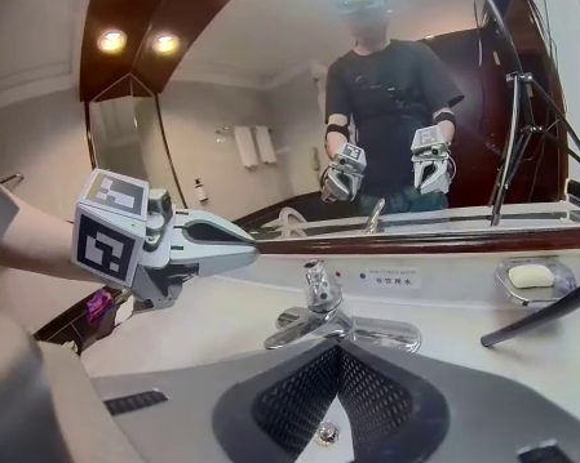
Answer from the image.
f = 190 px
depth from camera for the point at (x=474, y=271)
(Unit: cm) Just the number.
19.6
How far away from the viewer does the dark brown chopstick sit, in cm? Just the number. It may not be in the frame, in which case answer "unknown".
unknown
